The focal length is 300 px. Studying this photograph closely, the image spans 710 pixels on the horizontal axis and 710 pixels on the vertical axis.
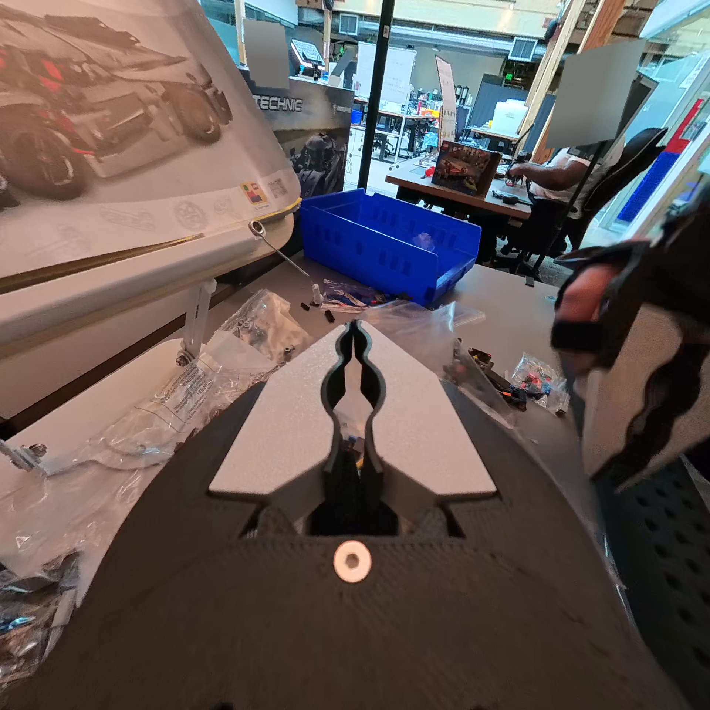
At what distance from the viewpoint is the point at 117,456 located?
0.238m

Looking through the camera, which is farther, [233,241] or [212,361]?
[212,361]

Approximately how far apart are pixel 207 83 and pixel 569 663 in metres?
0.323

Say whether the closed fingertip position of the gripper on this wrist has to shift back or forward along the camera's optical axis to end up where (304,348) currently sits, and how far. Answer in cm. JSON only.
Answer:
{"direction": "forward", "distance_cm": 23.5}

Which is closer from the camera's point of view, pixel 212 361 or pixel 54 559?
pixel 54 559

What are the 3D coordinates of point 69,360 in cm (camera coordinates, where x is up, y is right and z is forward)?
(-0.6, -30.8, 32.2)

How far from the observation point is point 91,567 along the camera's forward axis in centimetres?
19.4

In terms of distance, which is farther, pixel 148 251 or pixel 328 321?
pixel 328 321

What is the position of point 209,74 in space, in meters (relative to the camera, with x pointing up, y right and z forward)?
(0.202, -0.105, 0.215)

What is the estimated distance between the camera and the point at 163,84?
0.193 meters

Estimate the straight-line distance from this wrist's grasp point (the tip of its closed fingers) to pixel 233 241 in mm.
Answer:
108

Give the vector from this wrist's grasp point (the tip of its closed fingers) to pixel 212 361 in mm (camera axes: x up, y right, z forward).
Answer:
(-22, -149, 160)

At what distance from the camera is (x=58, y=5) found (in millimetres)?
159

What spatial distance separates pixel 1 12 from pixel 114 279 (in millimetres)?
134

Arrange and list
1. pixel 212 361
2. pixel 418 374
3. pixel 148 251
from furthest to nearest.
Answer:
pixel 212 361
pixel 148 251
pixel 418 374

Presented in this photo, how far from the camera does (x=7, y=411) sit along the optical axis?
269 mm

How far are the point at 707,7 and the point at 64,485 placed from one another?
6877mm

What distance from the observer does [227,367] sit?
31.8cm

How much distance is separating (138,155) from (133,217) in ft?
0.138

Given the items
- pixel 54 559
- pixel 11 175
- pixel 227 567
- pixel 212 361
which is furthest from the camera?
pixel 212 361

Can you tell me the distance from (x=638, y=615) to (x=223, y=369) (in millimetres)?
394

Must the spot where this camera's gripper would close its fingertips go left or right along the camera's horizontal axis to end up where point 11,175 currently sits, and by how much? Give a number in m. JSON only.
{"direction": "left", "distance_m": 0.145}

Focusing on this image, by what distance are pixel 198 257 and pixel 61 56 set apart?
0.377ft

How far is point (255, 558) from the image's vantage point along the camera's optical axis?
49 mm

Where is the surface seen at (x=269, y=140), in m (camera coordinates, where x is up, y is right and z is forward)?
(0.167, -0.067, 0.232)

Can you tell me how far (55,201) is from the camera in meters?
0.135

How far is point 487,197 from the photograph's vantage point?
5.094 feet
